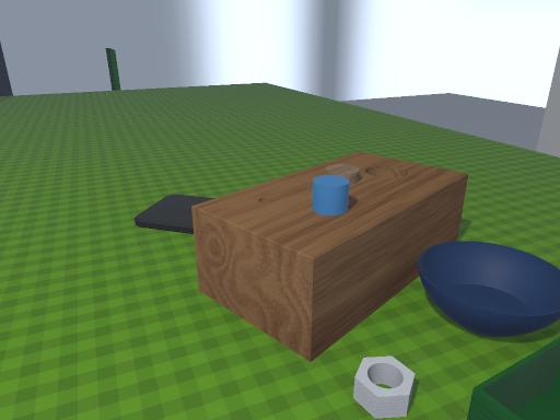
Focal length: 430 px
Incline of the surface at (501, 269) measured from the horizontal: 55°
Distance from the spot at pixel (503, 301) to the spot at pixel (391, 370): 11 centimetres
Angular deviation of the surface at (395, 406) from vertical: 0°
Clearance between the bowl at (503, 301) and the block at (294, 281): 1 centimetre
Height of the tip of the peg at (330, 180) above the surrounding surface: 2 centimetres
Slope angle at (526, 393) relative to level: 90°
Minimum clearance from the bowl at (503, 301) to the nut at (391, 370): 5 centimetres
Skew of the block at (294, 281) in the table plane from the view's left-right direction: 46°
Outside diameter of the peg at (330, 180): 2 centimetres
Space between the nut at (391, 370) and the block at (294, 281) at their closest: 3 centimetres
